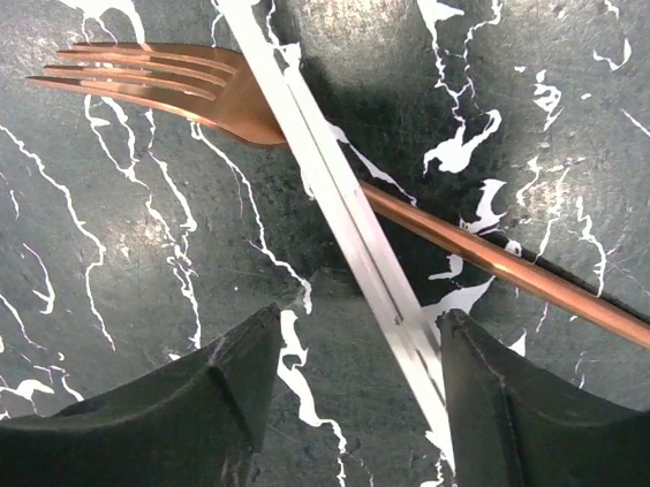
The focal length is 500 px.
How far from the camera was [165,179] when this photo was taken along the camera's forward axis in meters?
0.149

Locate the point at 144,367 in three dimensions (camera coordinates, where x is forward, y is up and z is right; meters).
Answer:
(0.187, -0.045, -0.064)

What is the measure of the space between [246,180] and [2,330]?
11.6cm

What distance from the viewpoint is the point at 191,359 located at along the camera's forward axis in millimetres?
104

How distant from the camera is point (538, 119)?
0.394 ft

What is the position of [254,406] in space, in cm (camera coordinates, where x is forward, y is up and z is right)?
(12.2, -4.0, -1.7)

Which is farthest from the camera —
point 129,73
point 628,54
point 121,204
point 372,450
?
point 372,450

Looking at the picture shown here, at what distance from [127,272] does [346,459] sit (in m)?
0.106

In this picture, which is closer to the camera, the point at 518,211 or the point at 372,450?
the point at 518,211

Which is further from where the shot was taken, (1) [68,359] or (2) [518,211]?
(1) [68,359]

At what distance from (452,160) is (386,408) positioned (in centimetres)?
9.3

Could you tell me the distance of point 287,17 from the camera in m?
0.122

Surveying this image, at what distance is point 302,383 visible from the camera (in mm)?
177

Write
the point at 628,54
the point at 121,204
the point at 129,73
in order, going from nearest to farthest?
the point at 628,54 → the point at 129,73 → the point at 121,204

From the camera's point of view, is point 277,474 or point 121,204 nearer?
point 121,204

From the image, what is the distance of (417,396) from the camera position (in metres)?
0.162

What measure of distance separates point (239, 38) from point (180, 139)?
0.109 ft

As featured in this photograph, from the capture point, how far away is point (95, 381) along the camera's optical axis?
0.642 ft

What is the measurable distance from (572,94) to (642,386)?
0.326ft

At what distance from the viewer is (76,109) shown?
0.145m

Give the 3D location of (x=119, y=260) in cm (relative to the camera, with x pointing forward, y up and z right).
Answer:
(16.6, -0.6, -6.4)

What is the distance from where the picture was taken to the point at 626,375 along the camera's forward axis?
14.9cm

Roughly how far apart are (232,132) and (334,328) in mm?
76
